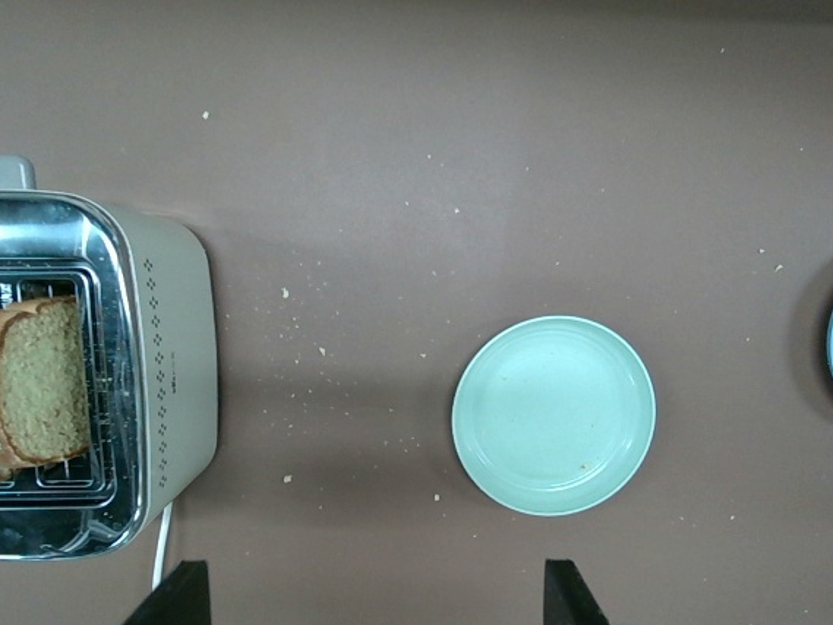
Should a rope on the toaster be pulled leftwards to centre it in the frame?
Answer:
No
Splitting the photo down the middle, which half would be wrong to throw away if the toaster is needed, left or right?
Answer:
Left
